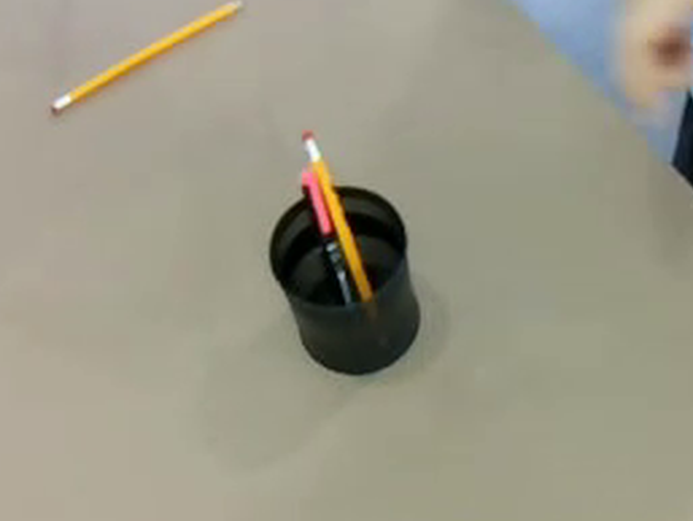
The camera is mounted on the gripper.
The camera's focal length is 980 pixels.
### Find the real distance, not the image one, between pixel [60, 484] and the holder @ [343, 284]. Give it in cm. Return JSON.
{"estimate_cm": 23.5}

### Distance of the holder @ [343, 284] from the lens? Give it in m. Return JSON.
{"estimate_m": 0.597}

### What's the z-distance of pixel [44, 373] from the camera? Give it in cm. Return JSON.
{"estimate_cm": 67.3}

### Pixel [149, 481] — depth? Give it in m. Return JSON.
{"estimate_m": 0.623}

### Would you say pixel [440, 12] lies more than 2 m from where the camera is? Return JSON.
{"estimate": false}

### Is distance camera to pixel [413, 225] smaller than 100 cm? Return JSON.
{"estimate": true}

